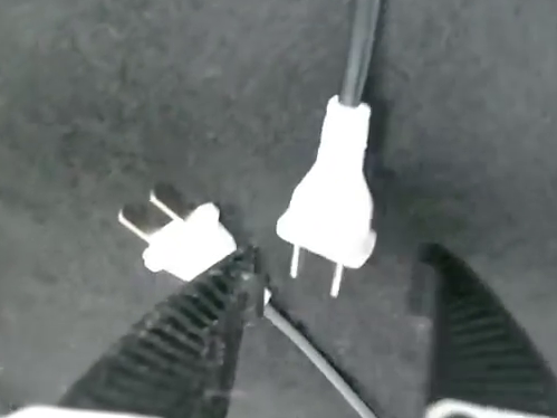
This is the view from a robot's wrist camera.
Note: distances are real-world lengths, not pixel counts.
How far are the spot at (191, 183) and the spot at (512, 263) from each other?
9.2 cm
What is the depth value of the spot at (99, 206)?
15.4 cm
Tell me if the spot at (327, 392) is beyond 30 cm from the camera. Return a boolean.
false
